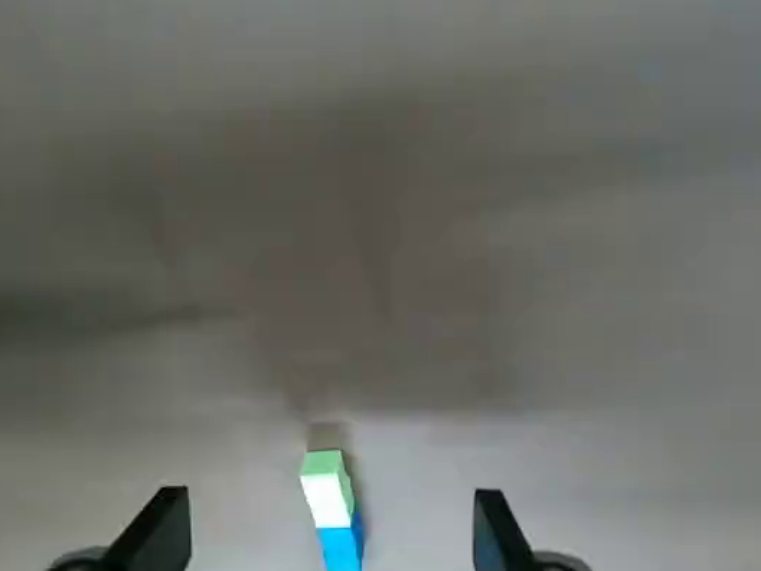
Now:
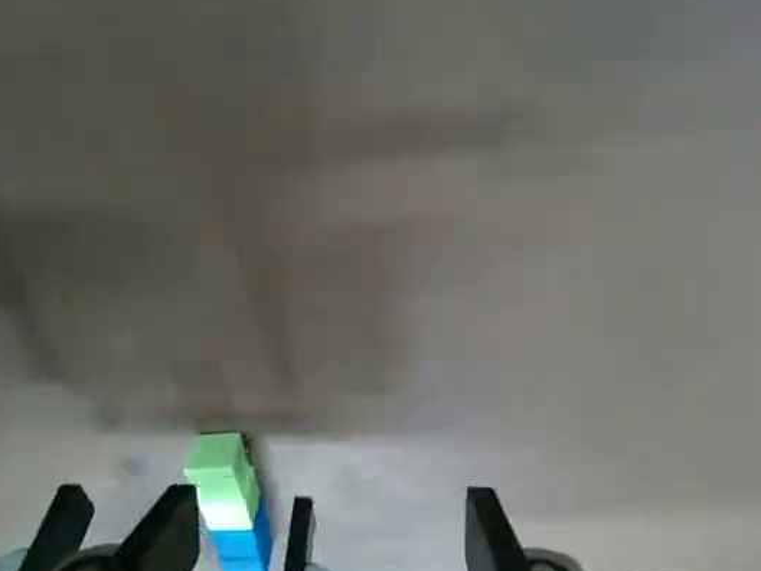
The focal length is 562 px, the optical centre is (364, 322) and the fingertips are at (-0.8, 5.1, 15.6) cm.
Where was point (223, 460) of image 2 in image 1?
[329, 468]
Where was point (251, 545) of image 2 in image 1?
[349, 540]
